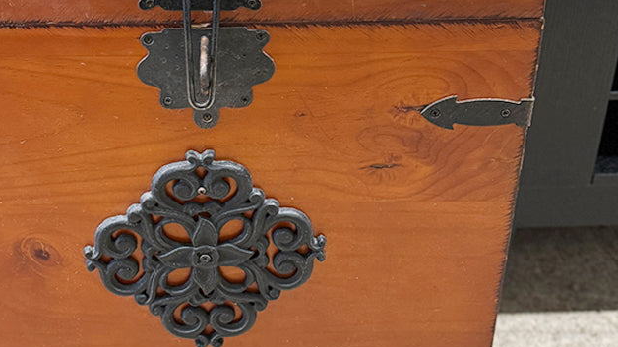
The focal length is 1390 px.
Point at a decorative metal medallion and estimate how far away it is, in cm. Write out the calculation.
Position in the image: (205, 249)
Edge pixels: (85, 251), (325, 245)
Span in pixels = √((325 − 85)² + (251 − 245)²) = 240 px
Real span ≈ 17.0 cm
Depth = focal length × real span / span in pixels = 1390 × 17.0 / 240 = 98.5 cm
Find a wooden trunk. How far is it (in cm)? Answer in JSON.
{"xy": [296, 133], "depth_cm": 94.9}
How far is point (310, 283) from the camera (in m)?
1.001
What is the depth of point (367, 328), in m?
1.018
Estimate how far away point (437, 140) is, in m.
0.952
